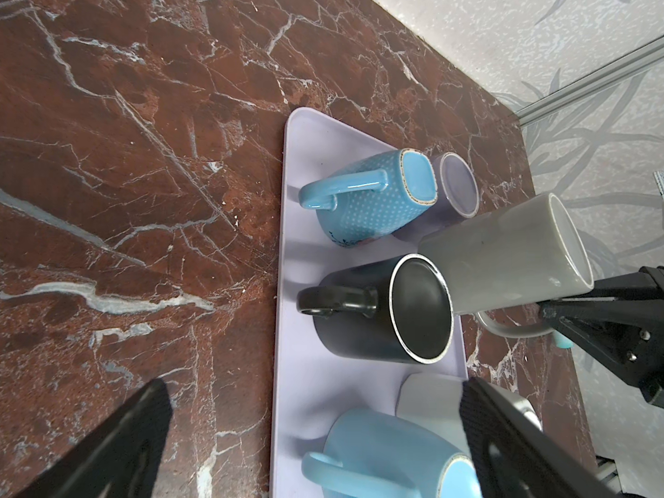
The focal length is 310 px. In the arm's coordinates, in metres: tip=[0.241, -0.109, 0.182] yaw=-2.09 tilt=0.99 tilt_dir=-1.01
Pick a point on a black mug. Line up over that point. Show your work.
Black mug: at (377, 306)
Going straight down, the gripper lands at: (171, 368)
Offset right in the picture ≈ 0.117 m
Offset up in the picture ≈ 0.039 m
Picture right, in the arm's axes = (cos(yaw), sin(yaw)) = (cos(-2.09), sin(-2.09)) = (-0.496, -0.868)
Picture up, in the arm's axes = (-sin(yaw), cos(yaw)) = (0.868, -0.496)
Move = offset right × picture right + offset up × picture up = 0.117 × (-0.496, -0.868) + 0.039 × (0.868, -0.496) = (-0.024, -0.121) m
New position = tip + move = (0.241, -0.109) + (-0.024, -0.121) = (0.217, -0.230) m
Length of the move = √((-0.024)² + (-0.121)²) = 0.123 m
Lined up to begin with (within 0.02 m)? 0.123 ≥ 0.02, so no
